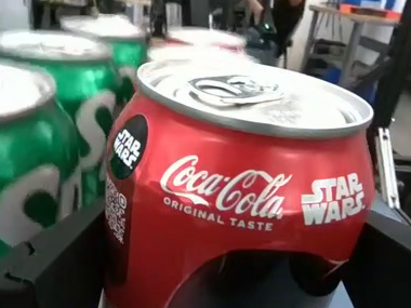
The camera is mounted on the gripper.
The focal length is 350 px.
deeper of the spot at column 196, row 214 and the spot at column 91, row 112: the spot at column 91, row 112
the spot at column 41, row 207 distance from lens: 10cm
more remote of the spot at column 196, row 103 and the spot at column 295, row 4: the spot at column 295, row 4
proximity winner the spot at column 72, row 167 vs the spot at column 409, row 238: the spot at column 409, row 238
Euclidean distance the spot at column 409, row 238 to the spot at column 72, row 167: 9cm
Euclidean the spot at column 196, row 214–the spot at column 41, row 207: 6cm
